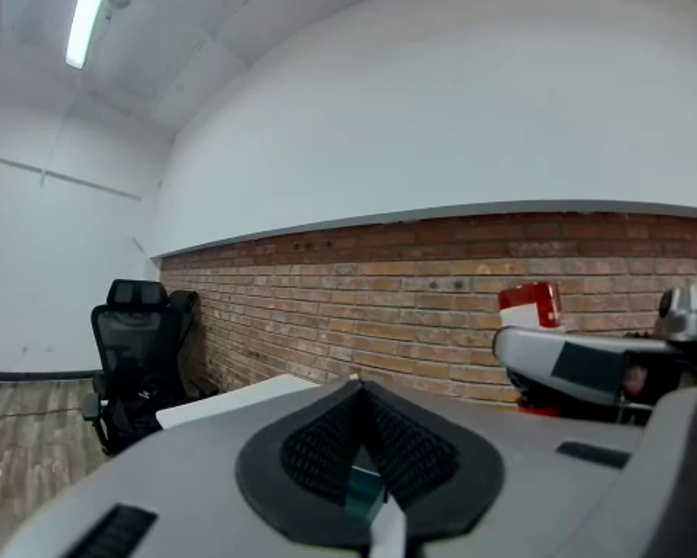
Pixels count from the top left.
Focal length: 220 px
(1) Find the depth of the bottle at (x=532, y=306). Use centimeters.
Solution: 11.5
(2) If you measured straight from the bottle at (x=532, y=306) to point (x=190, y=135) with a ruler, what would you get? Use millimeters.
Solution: 3094
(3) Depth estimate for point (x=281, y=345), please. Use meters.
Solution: 1.069
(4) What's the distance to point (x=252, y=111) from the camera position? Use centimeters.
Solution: 123.2
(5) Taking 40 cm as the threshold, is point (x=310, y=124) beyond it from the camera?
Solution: yes
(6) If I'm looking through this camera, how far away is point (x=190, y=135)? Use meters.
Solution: 1.926
